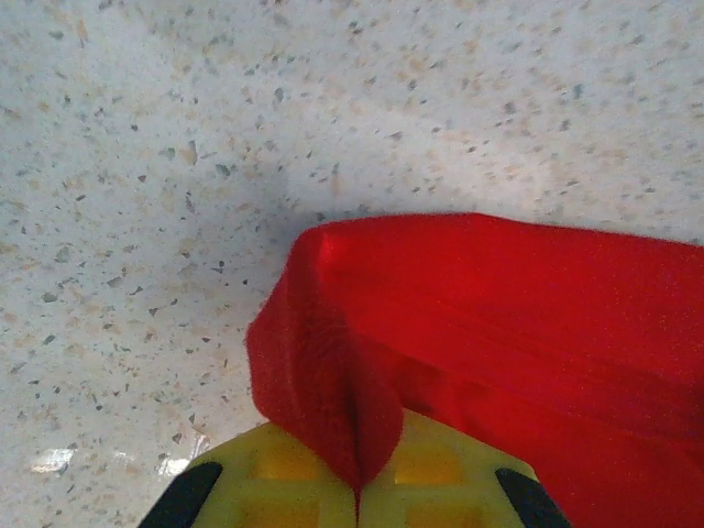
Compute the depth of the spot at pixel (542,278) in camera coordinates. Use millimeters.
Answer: Approximately 145 millimeters.
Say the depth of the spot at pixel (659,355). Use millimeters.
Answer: About 164 millimeters.
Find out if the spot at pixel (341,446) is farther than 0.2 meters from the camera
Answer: No.
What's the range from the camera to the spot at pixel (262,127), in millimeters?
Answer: It's roughly 118 millimeters from the lens.
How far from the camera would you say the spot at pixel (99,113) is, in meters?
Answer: It's 0.108 meters away.
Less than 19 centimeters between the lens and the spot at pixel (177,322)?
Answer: Yes.
